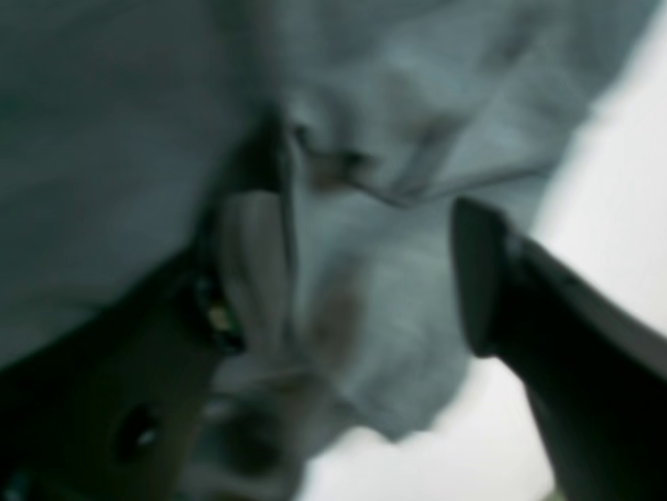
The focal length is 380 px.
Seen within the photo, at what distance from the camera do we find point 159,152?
0.412 feet

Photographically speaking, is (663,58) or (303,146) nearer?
(303,146)

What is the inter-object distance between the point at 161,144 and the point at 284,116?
0.129ft

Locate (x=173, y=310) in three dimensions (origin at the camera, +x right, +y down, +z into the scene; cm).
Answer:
(-3.0, 1.2, 7.6)

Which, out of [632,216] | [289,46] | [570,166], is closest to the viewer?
[289,46]

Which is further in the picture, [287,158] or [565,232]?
[565,232]

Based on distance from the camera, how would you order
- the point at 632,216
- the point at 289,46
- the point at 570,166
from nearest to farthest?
1. the point at 289,46
2. the point at 570,166
3. the point at 632,216

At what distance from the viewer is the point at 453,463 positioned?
0.26m

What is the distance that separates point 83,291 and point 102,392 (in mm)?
80

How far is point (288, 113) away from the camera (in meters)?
0.13

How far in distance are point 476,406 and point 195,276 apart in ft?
0.78

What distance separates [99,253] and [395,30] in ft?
0.41

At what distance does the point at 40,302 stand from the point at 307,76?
10.8cm

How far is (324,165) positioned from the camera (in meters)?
0.14

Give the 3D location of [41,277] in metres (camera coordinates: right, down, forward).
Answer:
(-0.086, 0.008, 0.122)

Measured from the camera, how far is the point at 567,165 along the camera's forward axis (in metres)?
0.20

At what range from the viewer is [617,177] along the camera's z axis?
0.25 m

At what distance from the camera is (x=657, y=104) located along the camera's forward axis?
245mm

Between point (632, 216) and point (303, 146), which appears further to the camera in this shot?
point (632, 216)

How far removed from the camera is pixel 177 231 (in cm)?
13.1

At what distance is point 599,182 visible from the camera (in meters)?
0.24

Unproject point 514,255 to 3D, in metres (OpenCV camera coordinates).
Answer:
(0.039, 0.001, 0.079)
